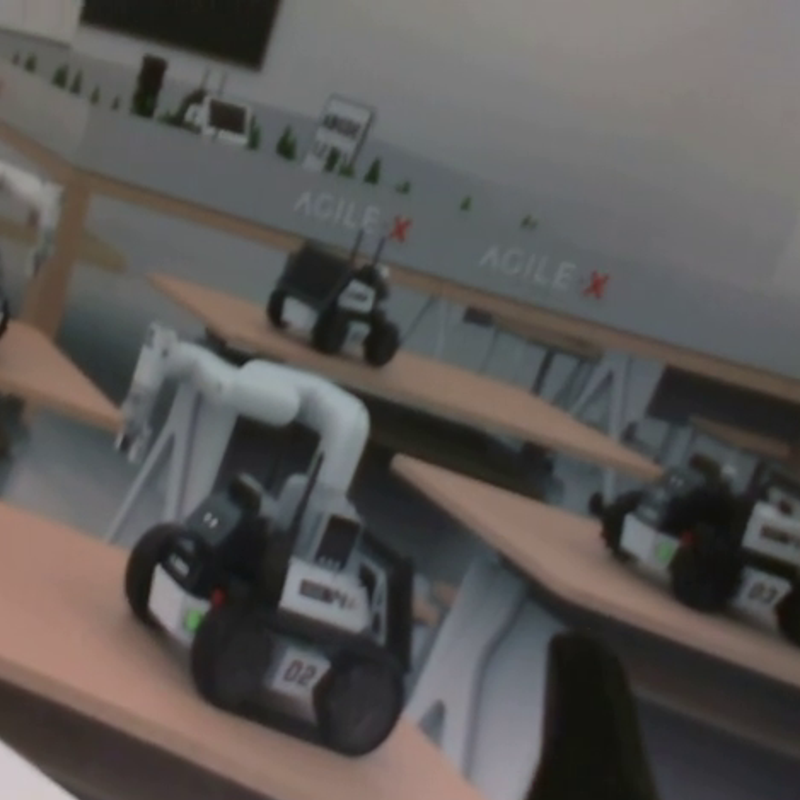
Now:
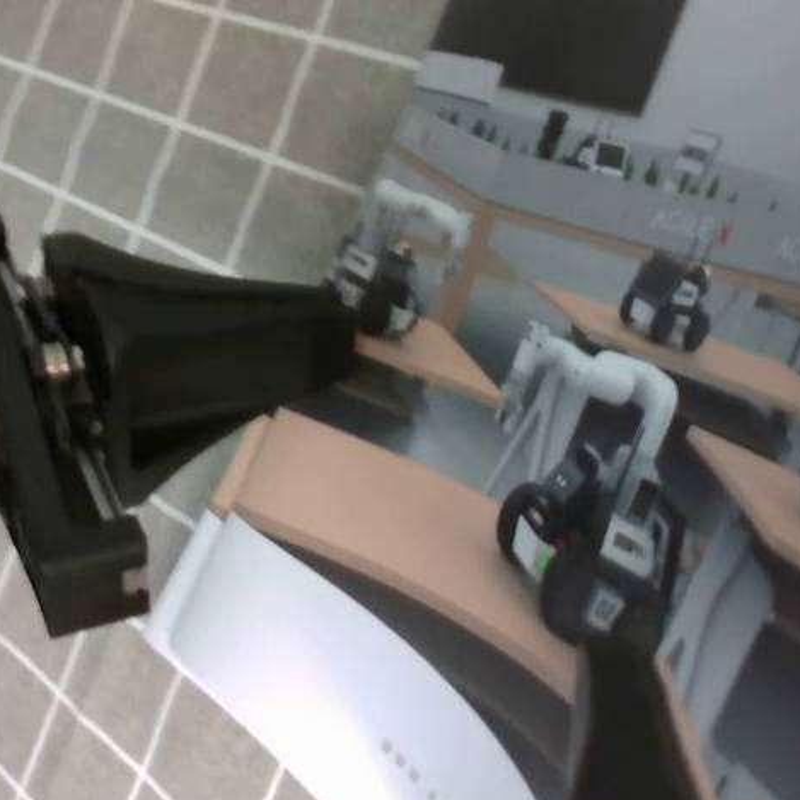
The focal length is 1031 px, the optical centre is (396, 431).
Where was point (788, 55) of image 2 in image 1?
out of view
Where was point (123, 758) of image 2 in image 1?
out of view
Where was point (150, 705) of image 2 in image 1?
out of view
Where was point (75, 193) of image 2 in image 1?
out of view
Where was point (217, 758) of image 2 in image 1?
out of view
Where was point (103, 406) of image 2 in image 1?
out of view
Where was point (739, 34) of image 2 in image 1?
out of view
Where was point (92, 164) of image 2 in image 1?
out of view
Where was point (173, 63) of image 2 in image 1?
out of view
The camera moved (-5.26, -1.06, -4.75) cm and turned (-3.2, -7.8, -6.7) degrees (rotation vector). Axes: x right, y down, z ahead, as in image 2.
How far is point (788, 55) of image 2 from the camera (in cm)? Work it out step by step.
Same point in image 1: out of view, so can't triangulate
Estimated depth ~ 22.9 cm
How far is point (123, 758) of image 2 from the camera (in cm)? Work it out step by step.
Same point in image 1: out of view, so can't triangulate
Estimated depth ~ 34.5 cm
